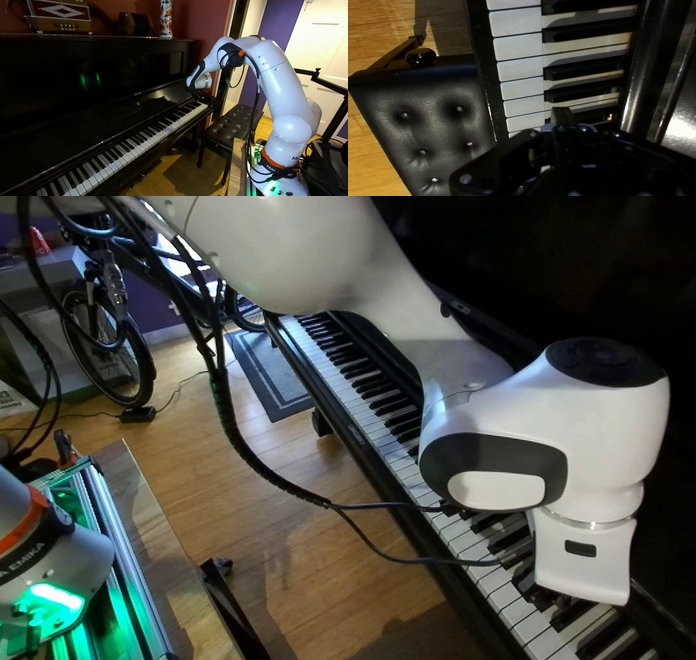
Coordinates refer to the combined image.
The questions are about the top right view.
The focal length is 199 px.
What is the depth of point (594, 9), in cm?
18.7
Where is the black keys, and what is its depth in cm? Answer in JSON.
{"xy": [584, 68], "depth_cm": 21.6}
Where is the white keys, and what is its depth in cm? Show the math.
Location: (522, 68)
Opposite edges: (498, 71), (625, 53)
Span in pixels = √((625 − 498)² + (71 − 53)²) = 128 px
Actual span ≈ 14.4 cm
Distance from the camera = focal length × actual span / span in pixels = 199 × 14.4 / 128 = 22.4 cm
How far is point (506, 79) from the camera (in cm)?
21.5
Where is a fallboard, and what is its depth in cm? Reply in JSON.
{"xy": [641, 81], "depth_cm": 21.9}
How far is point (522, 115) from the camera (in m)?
0.244
